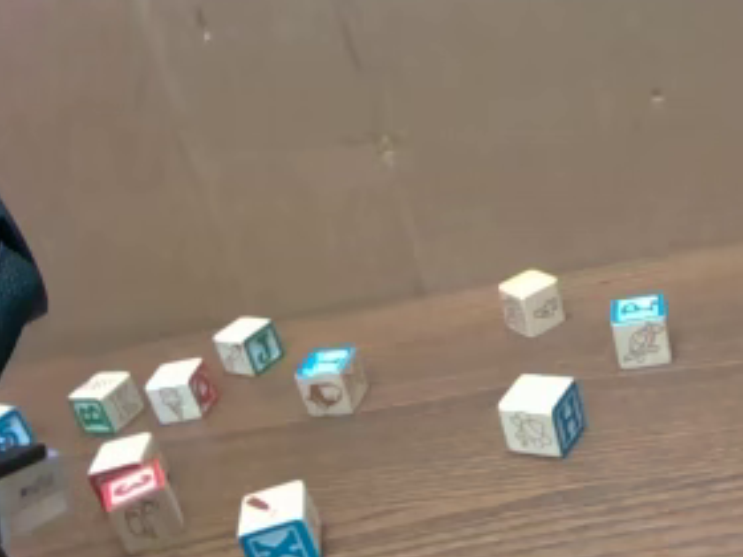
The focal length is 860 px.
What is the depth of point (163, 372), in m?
0.56
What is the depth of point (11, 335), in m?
0.24
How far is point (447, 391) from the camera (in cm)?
52.0
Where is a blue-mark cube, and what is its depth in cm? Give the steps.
Position in the image: (277, 510)
Edge pixels: (240, 546), (318, 520)
Size in pixels = √((318 − 240)² + (546 − 520)²) = 82 px
Physical size ≈ 3.7 cm
Depth = focal length × physical size ÷ size in pixels = 860 × 3.7 ÷ 82 = 38.8 cm
